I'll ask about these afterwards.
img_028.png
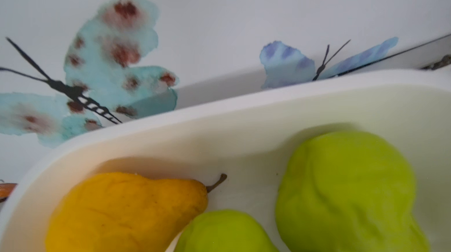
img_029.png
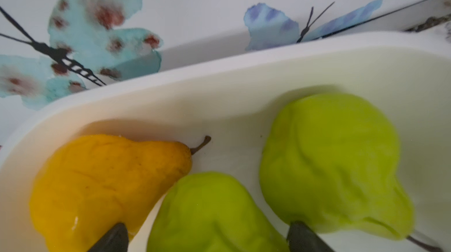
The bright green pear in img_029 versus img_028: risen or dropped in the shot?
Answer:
risen
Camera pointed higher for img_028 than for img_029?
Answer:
yes
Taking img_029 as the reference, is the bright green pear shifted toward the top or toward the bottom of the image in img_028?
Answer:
toward the bottom
